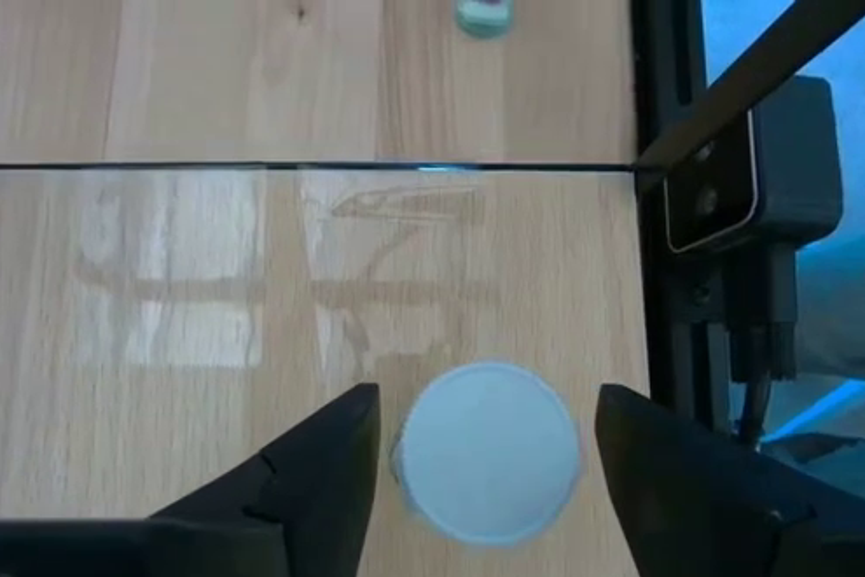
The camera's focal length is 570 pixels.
Question: In screen terms, is the white cap seen at (486, 462) up or down from the small bottle?
Answer: Down

Question: Would you say the white cap seen at (486, 462) is wider than 1.3 centimetres? Write 1 for yes and 0 for no.
Answer: 1

Question: Answer farther or closer: relative to the camera, which way must the white cap seen at (486, 462) move to reach the small bottle?
Answer: Farther

